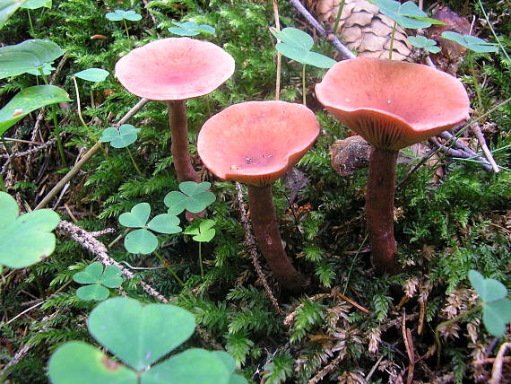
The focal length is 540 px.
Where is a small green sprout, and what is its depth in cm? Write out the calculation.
Location: (142, 231)
Edge pixels: (125, 238), (178, 220)
Apparent span = sqrt((178 - 125)^2 + (238 - 220)^2) = 56 px
Physical span: about 2.1 cm
Distance = focal length * physical span / apparent span = 540 * 2.1 / 56 = 20.2 cm
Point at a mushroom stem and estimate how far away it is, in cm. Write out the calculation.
Location: (382, 209)
Edge pixels: (379, 148), (383, 272)
Apparent span = sqrt((383 - 379)^2 + (272 - 148)^2) = 124 px
Physical span: about 4.4 cm
Distance = focal length * physical span / apparent span = 540 * 4.4 / 124 = 19.2 cm
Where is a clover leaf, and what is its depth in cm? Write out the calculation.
Location: (299, 48)
Edge pixels: (270, 28), (330, 66)
Apparent span = sqrt((330 - 270)^2 + (66 - 28)^2) = 71 px
Physical span: about 2.9 cm
Distance = focal length * physical span / apparent span = 540 * 2.9 / 71 = 22.1 cm
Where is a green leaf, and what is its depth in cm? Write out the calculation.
Location: (140, 329)
Edge pixels: (88, 325), (191, 334)
Apparent span = sqrt((191 - 88)^2 + (334 - 325)^2) = 103 px
Physical span: about 2.7 cm
Distance = focal length * physical span / apparent span = 540 * 2.7 / 103 = 14.2 cm
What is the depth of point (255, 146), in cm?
19.0
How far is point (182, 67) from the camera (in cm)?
21.2
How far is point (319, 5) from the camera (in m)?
0.273
